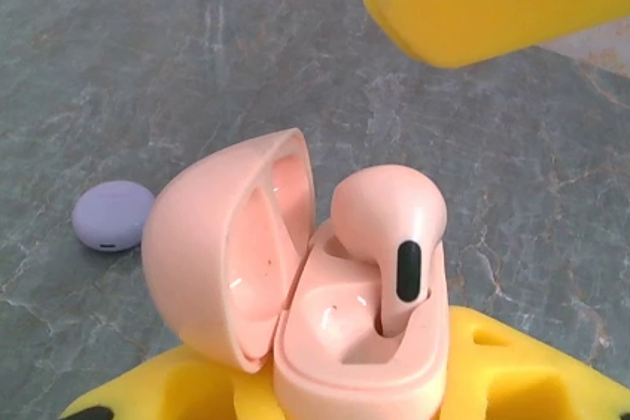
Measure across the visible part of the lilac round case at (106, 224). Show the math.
Real size ≈ 4.6 cm
Edges: (99, 249), (121, 180)
Apparent size = √((121 - 99)² + (249 - 180)²) = 72 px
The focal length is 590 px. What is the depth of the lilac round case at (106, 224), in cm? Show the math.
Depth = focal length × real size / apparent size = 590 × 4.6 / 72 = 37.7 cm
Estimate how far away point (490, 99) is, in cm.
53.6
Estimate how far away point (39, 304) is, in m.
0.319
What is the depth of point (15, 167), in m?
0.396
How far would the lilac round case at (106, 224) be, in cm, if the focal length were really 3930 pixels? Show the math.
Depth = focal length × real size / apparent size = 3930 × 4.6 / 72 = 251.1 cm
